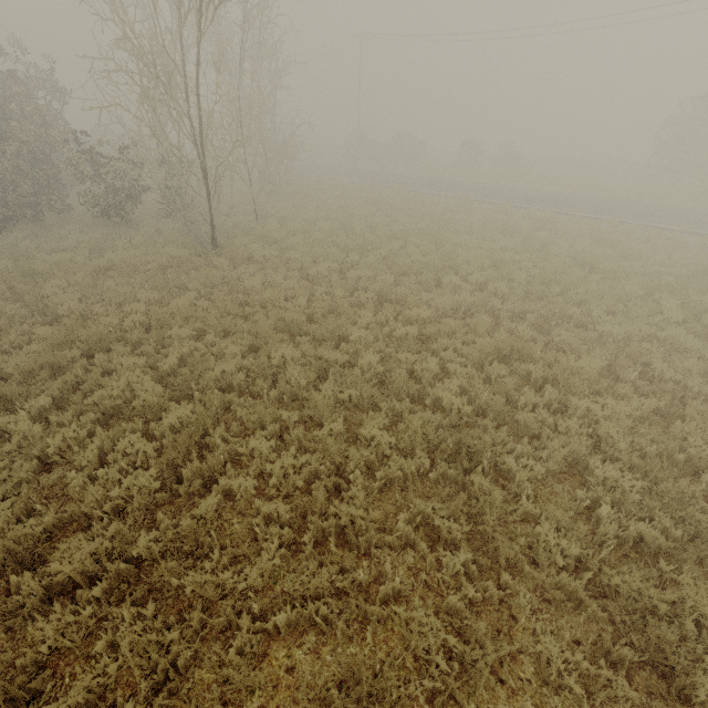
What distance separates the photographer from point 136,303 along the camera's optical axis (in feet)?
30.8

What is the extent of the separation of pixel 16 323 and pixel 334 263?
8.69 m

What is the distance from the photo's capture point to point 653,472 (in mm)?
4953

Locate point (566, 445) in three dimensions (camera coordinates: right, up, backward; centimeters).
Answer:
(346, -148, -575)

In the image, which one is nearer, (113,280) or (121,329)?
(121,329)

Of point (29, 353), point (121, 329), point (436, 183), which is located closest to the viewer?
point (29, 353)

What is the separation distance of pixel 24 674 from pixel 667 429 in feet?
31.5

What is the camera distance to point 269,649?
3723mm

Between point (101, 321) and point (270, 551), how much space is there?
7747mm

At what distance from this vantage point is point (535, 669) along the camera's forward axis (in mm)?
3574

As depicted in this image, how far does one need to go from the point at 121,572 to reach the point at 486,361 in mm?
7006

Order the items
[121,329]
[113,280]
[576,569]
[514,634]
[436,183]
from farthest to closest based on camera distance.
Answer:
[436,183] → [113,280] → [121,329] → [576,569] → [514,634]

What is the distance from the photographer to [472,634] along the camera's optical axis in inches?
146

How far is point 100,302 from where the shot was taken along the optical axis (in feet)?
32.6

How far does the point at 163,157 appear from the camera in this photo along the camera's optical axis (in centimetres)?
1734

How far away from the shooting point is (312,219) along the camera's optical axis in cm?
1834

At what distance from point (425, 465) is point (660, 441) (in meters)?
3.98

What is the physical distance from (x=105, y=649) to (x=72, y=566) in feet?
3.04

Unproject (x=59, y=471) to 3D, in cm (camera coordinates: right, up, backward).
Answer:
(-457, -183, -548)

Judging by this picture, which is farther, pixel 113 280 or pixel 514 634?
pixel 113 280

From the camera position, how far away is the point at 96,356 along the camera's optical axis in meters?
7.82

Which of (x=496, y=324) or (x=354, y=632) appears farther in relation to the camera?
(x=496, y=324)

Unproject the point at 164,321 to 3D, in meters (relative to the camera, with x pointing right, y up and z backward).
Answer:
(-4.86, 0.84, -9.07)
